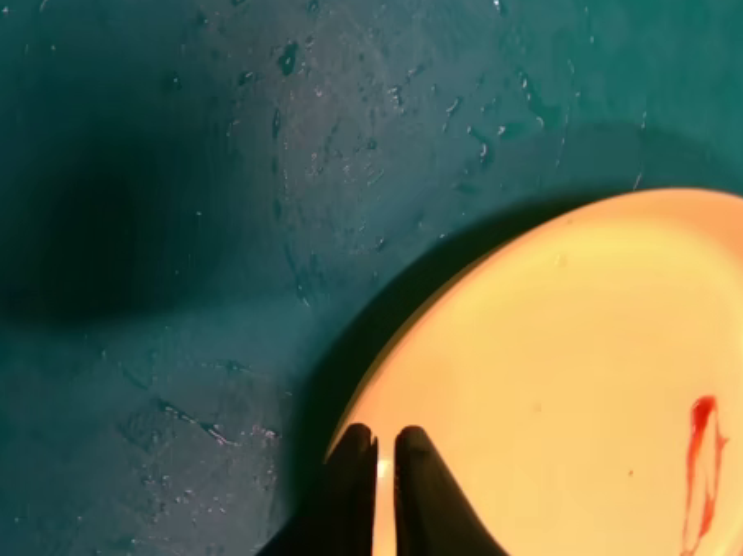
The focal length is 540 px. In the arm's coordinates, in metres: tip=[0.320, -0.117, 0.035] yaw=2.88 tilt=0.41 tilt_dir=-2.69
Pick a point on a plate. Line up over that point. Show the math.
Plate: pixel (630, 360)
Where the gripper would land: (331, 368)
Offset right in the image: about 0.088 m
Offset up in the image: about -0.005 m
Image right, in the arm's axes = (cos(yaw), sin(yaw)) = (cos(2.88), sin(2.88)) = (-0.966, 0.259)
Image up, in the arm's axes = (-sin(yaw), cos(yaw)) = (-0.259, -0.966)
Move = offset right * image right + offset up * image up = 0.088 * (-0.966, 0.259) + (-0.005) * (-0.259, -0.966) = (-0.084, 0.028) m
New position = tip + move = (0.320, -0.117) + (-0.084, 0.028) = (0.236, -0.089) m
Length of the move = sqrt((-0.084)^2 + 0.028^2) = 0.089 m
Lined up to begin with (within 0.02 m)? 0.089 >= 0.02, so no
